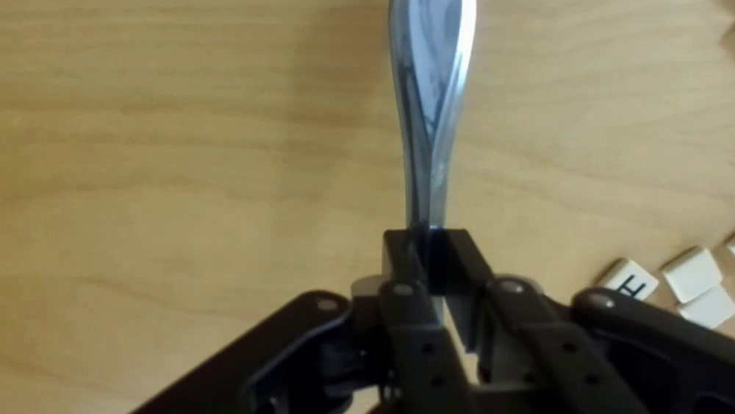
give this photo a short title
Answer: gripper at work over a wooden table
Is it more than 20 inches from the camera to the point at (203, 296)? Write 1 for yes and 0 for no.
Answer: 0
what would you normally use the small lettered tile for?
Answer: spelling words in a game
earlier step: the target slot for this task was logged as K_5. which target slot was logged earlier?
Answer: the target slot logged earlier was K_5.
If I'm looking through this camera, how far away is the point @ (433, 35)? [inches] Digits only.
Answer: 6.0
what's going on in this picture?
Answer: a black gripper is holding a shiny metal utensil handle over a light wooden surface, with some small pale tiles off to the right.
